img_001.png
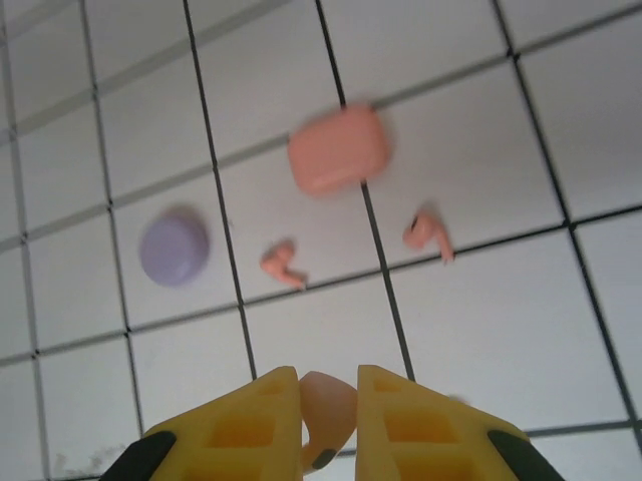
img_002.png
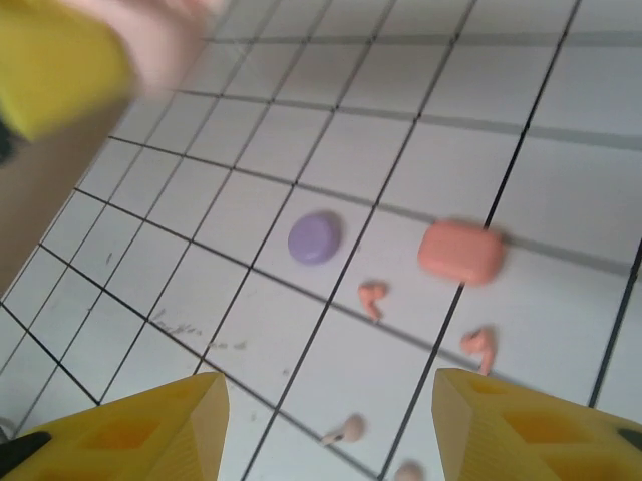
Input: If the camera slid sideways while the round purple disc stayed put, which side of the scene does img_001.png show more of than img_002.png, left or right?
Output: right
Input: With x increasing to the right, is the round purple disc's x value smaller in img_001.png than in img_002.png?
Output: yes
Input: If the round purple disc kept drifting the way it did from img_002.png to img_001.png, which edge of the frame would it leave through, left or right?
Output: left
